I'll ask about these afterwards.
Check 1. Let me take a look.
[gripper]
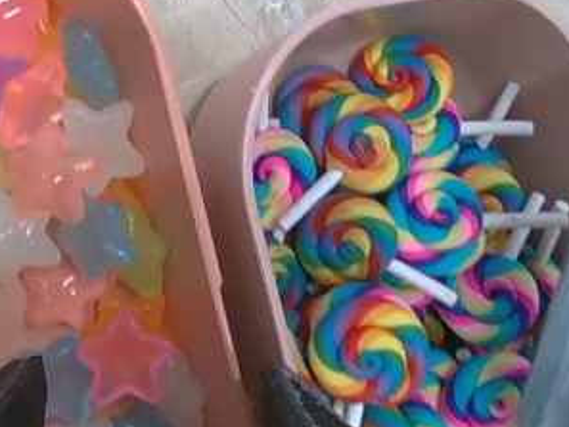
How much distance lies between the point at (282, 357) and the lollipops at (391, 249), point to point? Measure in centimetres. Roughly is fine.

4

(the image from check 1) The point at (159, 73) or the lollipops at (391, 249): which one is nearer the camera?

point at (159, 73)

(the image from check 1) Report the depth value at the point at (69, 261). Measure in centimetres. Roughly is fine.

16

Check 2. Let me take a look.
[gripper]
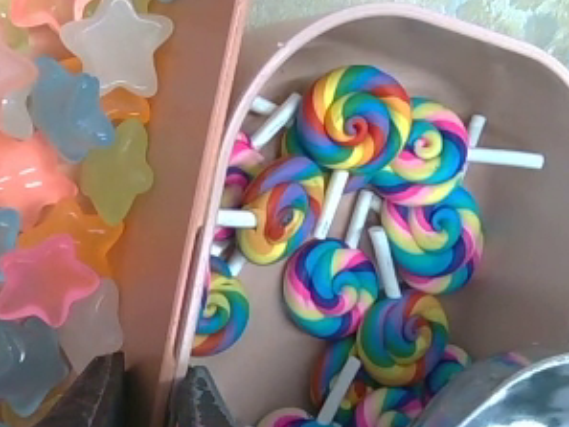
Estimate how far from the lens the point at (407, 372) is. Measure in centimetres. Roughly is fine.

19

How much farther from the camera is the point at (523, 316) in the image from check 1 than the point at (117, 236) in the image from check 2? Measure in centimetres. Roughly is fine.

4

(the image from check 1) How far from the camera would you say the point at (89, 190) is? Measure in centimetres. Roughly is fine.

16

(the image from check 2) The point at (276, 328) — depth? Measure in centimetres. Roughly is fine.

19

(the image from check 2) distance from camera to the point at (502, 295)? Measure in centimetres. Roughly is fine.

20

